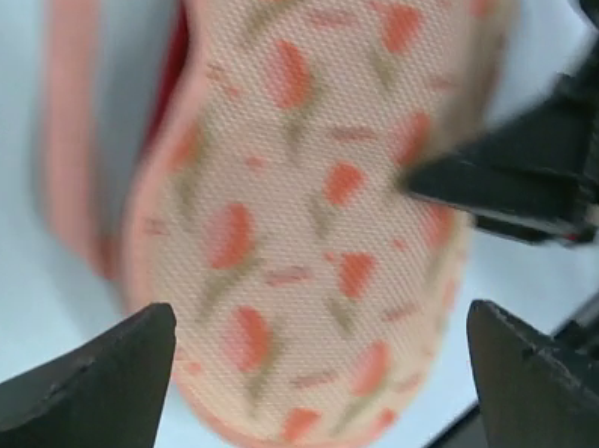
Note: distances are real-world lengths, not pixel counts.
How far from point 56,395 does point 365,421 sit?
26.3 cm

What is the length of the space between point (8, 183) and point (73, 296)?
0.058 metres

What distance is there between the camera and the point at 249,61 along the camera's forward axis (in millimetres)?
264

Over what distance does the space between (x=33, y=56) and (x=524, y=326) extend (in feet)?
0.742

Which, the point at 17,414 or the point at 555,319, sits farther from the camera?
the point at 555,319

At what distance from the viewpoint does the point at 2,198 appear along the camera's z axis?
0.839 feet

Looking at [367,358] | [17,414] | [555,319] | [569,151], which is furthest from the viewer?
[555,319]

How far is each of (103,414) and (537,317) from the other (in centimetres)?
39.8

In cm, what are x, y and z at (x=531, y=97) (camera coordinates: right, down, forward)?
(15.7, -8.6, 39.0)

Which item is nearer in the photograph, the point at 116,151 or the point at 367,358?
the point at 116,151

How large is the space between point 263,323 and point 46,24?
0.162 meters

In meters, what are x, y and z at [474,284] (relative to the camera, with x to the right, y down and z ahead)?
(0.121, 0.041, 0.399)

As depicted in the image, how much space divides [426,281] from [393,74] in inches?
4.49

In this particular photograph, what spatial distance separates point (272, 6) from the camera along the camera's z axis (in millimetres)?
265

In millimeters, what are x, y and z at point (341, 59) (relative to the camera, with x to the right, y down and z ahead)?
(21, -80, 284)

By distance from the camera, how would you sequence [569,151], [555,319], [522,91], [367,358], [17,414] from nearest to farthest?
1. [17,414]
2. [569,151]
3. [367,358]
4. [522,91]
5. [555,319]

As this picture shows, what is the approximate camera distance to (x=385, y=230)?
308 mm

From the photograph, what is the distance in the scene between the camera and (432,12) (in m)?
0.304

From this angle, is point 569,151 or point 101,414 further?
point 569,151

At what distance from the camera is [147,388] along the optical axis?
128 mm

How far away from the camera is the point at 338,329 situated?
305mm

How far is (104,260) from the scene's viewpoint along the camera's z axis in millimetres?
279

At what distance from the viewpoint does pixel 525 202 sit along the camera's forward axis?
0.263 meters
